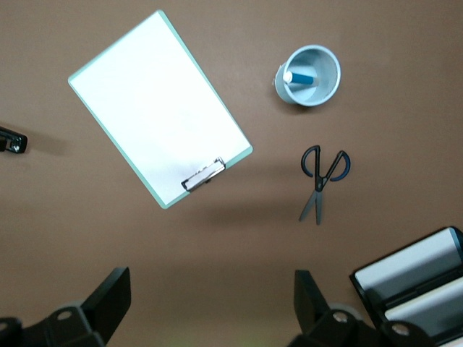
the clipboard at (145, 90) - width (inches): 9
